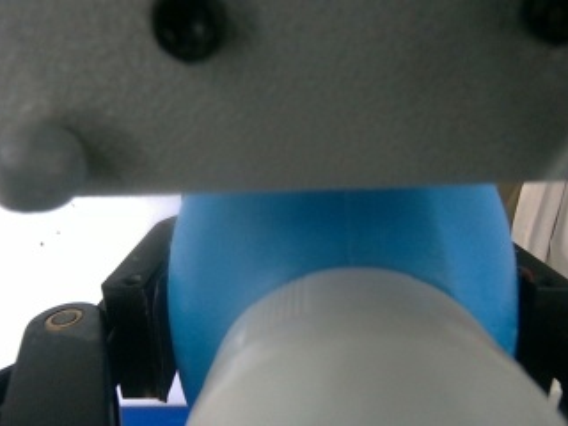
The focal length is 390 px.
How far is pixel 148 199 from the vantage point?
29.1 centimetres

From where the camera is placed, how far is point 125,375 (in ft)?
0.246

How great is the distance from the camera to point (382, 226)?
0.061 meters

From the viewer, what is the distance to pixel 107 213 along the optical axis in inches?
11.49

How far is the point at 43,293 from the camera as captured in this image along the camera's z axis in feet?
1.002

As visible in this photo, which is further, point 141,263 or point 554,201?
point 554,201

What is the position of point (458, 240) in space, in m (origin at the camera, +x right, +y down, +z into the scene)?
(0.029, 0.005, 0.064)

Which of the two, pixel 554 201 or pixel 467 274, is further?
pixel 554 201

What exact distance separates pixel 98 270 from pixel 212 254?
27.2 cm

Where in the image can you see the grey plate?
[277,87]

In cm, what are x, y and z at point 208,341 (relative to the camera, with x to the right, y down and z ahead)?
(-1.3, 2.3, 6.8)

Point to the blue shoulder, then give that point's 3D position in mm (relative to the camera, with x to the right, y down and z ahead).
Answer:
(331, 247), at (7, 5, 61)

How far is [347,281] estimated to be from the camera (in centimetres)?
5.7

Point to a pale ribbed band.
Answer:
(375, 354)

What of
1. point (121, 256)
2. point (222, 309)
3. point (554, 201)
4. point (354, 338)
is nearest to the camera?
point (354, 338)

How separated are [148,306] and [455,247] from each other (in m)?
0.056

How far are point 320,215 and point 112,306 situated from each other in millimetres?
43

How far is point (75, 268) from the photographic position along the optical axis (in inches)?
11.85

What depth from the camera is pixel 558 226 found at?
0.350 m
